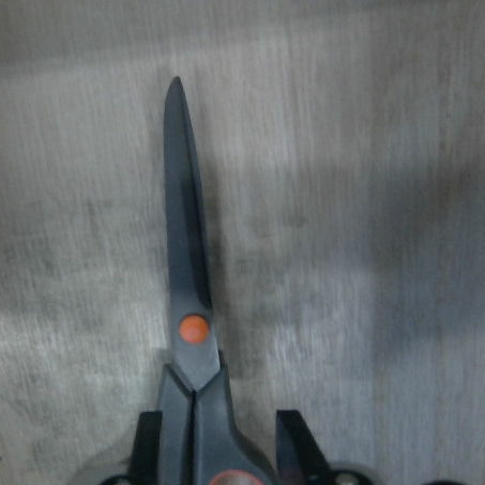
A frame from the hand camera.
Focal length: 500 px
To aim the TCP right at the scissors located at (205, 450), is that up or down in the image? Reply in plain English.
Looks like down.
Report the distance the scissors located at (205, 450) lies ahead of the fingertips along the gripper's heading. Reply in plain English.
It's 1.3 centimeters.
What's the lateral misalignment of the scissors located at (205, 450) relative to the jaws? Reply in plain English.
Estimate: 0.4 centimeters left.
